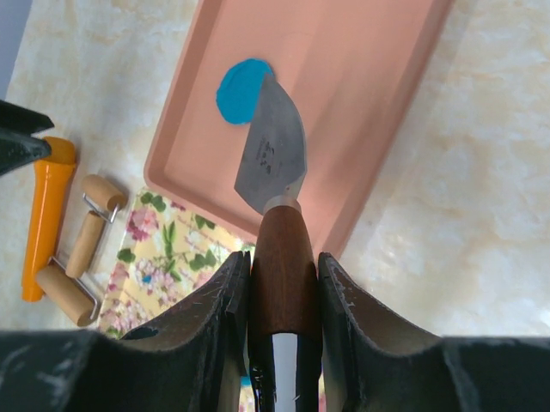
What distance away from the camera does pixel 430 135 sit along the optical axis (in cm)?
30.2

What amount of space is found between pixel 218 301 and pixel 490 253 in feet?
0.844

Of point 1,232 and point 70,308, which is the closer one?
point 70,308

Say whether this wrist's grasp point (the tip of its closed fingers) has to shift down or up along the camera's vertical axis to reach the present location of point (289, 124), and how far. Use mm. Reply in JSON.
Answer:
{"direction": "up", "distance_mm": 69}

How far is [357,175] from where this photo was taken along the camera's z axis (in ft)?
0.962

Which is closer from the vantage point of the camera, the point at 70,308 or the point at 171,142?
the point at 171,142

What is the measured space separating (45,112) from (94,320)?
12.60 inches

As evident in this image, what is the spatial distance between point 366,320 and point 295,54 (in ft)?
1.042

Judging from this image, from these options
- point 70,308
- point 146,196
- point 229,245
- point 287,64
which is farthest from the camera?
point 70,308

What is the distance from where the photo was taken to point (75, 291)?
495 mm

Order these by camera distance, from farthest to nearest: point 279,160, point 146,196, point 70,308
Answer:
point 70,308
point 146,196
point 279,160

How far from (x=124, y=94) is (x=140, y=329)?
1.557ft

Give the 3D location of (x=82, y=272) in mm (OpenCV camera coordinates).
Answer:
(-251, 87, 498)

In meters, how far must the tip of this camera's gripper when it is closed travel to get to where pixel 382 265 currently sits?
0.193

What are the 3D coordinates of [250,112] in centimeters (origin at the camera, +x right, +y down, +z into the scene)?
(-2.3, -9.2, 36.4)

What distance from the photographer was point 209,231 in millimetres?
407

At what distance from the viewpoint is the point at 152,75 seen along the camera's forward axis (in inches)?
18.25

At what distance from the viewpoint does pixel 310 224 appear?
1.094 ft

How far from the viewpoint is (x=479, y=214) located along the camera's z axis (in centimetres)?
28.1

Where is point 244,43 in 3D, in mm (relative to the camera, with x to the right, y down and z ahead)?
(-30, -165, 379)

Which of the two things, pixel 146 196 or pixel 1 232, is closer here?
pixel 146 196

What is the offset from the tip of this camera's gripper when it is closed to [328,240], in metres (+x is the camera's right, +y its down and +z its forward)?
(0.040, 0.007, 0.156)

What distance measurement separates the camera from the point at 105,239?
19.40 inches

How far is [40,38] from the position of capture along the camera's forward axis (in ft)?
1.925

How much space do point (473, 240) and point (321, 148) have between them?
0.483 feet

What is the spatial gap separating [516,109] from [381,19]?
0.434ft

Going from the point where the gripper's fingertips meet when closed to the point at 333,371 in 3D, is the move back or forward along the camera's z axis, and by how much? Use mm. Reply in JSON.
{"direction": "back", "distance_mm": 66}
